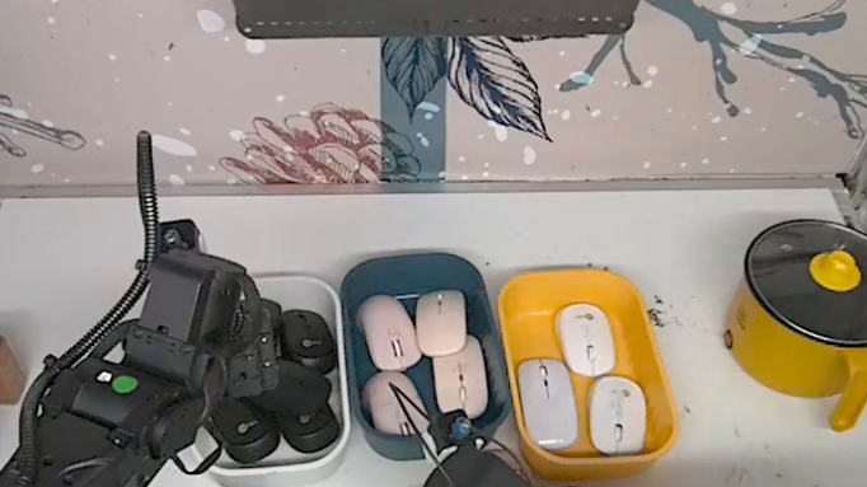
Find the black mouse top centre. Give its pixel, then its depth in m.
(308, 424), 0.972 m
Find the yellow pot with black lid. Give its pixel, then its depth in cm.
(812, 308), 96.0 cm
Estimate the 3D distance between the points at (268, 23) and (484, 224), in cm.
46.5
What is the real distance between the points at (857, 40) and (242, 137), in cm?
76.7
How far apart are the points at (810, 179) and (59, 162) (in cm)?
102.5
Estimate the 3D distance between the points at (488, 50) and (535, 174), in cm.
20.9
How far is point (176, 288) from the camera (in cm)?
62.1
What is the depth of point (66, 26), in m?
1.086
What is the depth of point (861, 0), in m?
1.066
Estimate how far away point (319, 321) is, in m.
1.082
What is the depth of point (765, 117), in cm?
120.1
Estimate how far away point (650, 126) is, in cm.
121.5
